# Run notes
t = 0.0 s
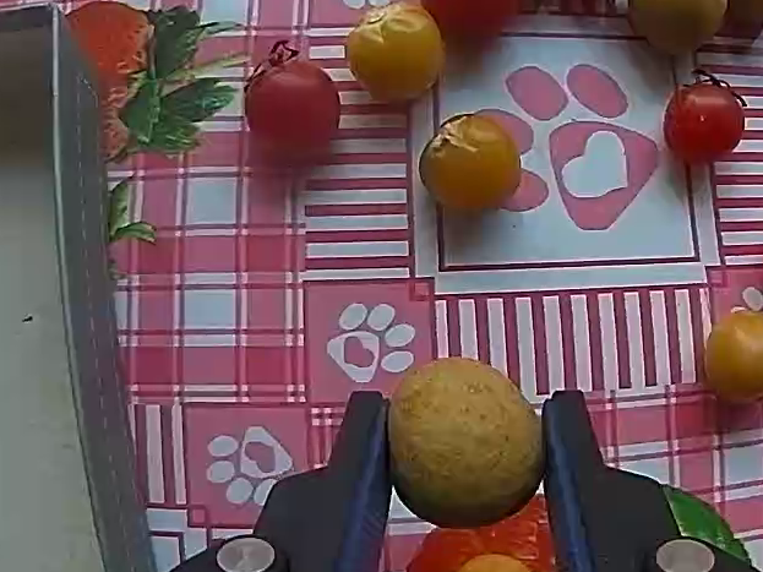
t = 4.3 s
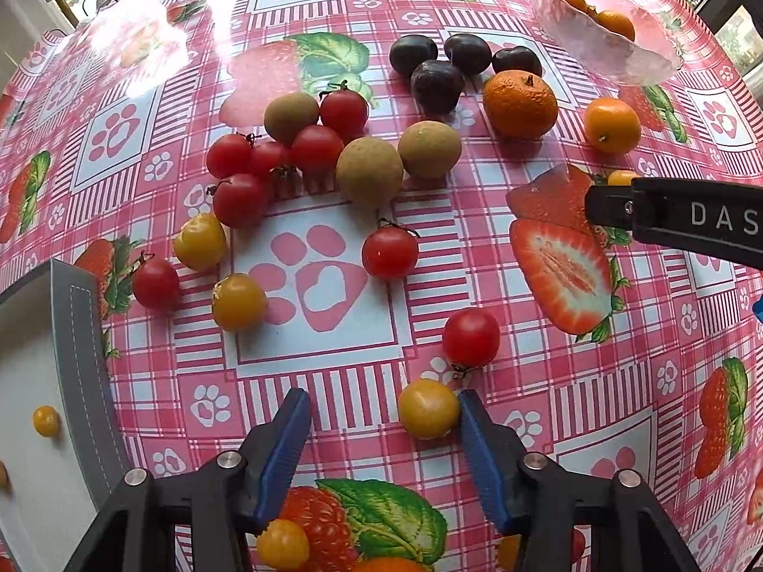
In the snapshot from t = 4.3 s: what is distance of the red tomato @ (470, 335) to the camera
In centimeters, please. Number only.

11.4

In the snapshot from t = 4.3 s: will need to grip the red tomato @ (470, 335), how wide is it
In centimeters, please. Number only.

2.2

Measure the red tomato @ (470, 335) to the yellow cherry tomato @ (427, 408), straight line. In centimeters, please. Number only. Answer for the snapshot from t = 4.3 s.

2.9

